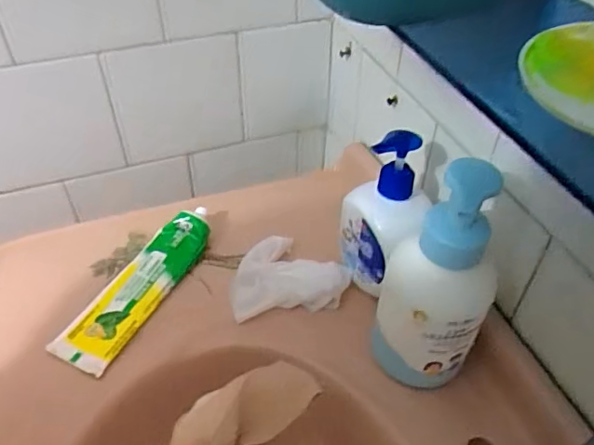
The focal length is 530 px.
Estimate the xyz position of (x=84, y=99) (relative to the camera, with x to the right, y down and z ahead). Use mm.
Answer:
(-235, -136, 589)

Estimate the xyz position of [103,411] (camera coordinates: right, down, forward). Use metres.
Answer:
(-0.155, 0.151, 0.427)

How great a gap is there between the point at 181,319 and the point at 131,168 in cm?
25.5

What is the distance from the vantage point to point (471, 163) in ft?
1.14

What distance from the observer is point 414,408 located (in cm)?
44.6

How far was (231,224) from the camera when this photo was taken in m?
0.59

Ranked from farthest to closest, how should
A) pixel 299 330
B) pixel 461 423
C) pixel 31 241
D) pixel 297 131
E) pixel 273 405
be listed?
pixel 297 131, pixel 31 241, pixel 299 330, pixel 461 423, pixel 273 405

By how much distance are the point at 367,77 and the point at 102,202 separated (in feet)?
1.17

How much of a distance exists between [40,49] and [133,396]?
395 mm

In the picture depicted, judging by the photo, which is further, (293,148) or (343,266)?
(293,148)

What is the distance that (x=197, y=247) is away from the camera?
538 mm

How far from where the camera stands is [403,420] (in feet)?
1.43

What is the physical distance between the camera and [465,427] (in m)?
0.43

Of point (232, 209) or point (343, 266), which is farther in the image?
point (232, 209)

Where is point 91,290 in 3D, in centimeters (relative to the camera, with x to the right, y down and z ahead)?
(-19.5, 6.5, 50.8)

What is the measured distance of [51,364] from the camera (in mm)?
447

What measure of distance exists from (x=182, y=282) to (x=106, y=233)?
0.11 m

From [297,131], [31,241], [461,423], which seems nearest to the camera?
[461,423]

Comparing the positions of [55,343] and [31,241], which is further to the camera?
[31,241]

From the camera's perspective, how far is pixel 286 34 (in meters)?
0.62

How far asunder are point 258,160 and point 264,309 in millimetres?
282

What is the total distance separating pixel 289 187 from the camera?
0.62m

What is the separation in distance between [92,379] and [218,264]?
16.0 centimetres
